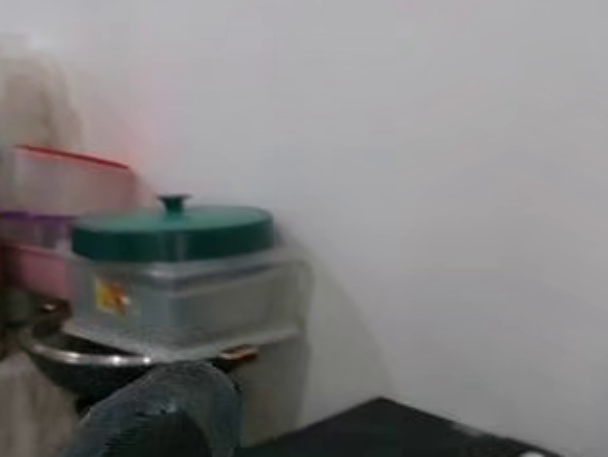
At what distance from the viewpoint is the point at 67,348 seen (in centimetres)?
112.6

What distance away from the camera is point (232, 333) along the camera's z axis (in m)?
1.18

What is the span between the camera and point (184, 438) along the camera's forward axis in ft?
0.27

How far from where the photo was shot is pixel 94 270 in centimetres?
117.1

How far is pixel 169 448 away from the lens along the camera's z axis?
0.259ft
